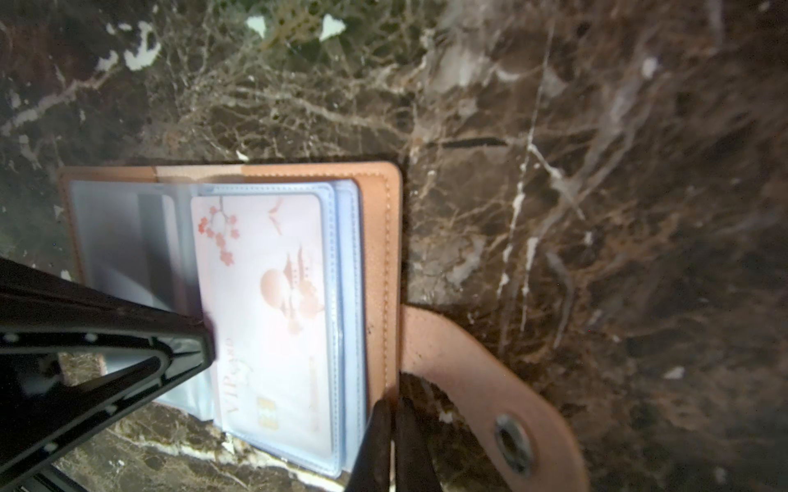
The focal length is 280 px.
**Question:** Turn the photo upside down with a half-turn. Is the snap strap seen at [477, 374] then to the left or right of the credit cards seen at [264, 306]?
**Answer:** left

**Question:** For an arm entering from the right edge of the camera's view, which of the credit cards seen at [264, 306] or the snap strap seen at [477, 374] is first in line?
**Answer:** the snap strap

